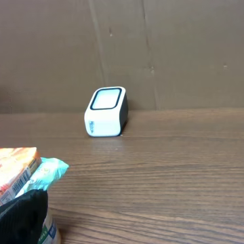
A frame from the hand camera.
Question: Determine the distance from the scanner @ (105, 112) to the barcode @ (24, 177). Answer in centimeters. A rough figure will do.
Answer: ~30 cm.

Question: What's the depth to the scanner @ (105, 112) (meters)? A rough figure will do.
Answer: ~0.53 m.

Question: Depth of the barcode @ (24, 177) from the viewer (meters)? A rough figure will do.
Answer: ~0.25 m.

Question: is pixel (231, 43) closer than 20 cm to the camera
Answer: No.

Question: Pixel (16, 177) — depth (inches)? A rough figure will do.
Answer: ~10 in.

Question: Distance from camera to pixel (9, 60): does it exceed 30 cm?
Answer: Yes.

